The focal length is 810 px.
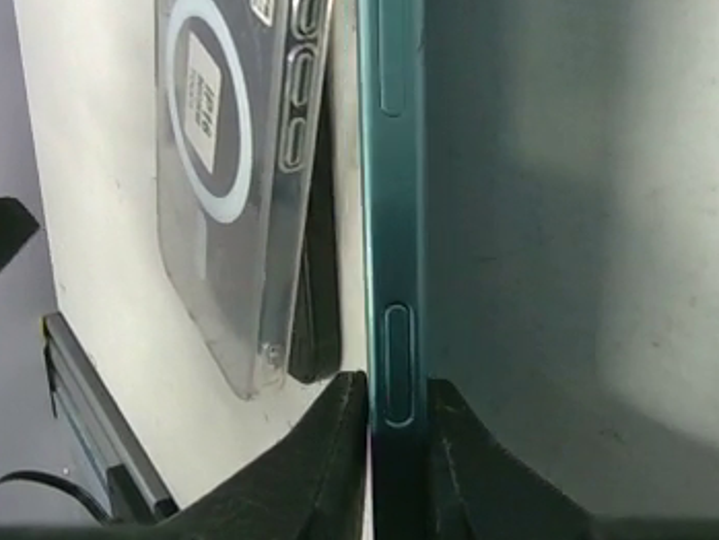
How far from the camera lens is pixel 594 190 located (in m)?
0.123

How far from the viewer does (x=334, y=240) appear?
19.9 cm

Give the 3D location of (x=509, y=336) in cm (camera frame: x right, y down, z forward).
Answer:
(2.8, 1.2, 14.7)

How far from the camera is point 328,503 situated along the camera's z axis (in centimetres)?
8.8

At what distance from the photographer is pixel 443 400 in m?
0.129

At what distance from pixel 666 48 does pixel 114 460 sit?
44.4 cm

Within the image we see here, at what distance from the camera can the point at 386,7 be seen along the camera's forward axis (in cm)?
10.2

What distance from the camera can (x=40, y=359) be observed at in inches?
25.60

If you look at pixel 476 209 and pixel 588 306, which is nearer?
pixel 588 306

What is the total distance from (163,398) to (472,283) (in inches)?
10.13

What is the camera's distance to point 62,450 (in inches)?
27.20

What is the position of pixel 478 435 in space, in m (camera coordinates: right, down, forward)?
(0.017, 0.023, 0.111)

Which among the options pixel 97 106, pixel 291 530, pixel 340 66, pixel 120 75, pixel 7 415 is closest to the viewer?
pixel 291 530

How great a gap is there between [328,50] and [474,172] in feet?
0.175

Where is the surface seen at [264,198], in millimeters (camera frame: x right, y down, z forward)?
(-21, -16, 188)

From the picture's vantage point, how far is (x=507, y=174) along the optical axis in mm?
139

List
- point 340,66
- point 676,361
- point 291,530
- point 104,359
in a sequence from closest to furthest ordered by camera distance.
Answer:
1. point 291,530
2. point 676,361
3. point 340,66
4. point 104,359

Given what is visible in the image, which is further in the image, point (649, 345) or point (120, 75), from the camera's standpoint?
point (120, 75)

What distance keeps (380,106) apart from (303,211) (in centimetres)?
8.6

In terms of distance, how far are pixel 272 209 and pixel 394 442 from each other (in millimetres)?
84

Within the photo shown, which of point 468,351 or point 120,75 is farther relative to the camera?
point 120,75

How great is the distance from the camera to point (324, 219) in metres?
0.196

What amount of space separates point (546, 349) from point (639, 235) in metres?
0.030
